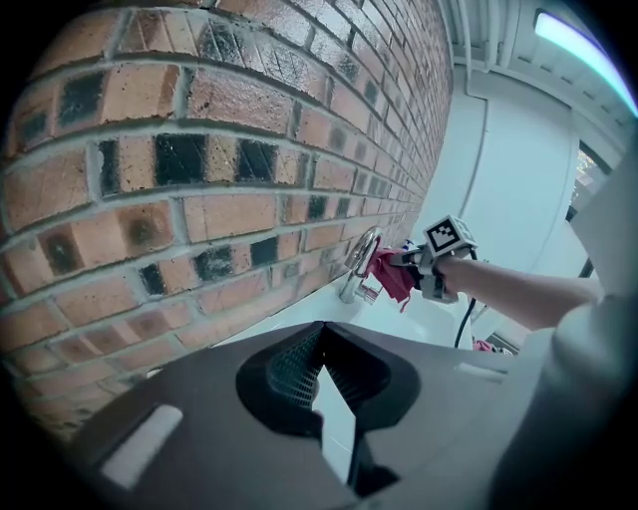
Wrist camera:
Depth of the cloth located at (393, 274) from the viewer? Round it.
Around 35 centimetres.

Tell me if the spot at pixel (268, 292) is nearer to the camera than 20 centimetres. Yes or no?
No.

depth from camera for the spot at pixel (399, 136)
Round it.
Around 34 centimetres.

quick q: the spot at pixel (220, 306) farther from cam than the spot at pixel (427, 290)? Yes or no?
No.

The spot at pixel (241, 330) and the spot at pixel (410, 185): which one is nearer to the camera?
The spot at pixel (241, 330).

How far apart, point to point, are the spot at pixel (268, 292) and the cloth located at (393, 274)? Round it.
Around 29 centimetres.

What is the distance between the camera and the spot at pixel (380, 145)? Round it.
Around 30 centimetres.

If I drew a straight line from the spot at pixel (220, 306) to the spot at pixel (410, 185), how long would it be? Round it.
Around 83 centimetres.

